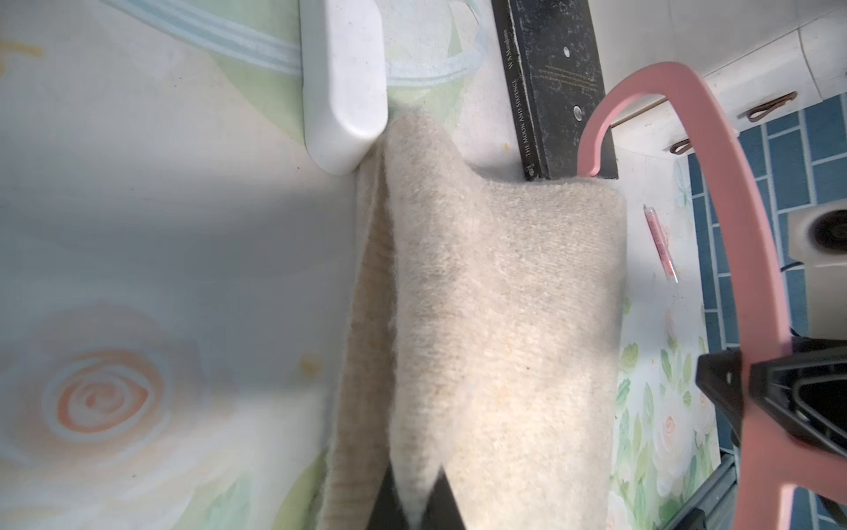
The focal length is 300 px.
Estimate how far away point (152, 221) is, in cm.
13.1
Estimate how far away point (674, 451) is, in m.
0.420
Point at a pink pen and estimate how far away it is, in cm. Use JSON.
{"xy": [651, 216], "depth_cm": 43.2}
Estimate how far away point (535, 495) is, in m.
0.137
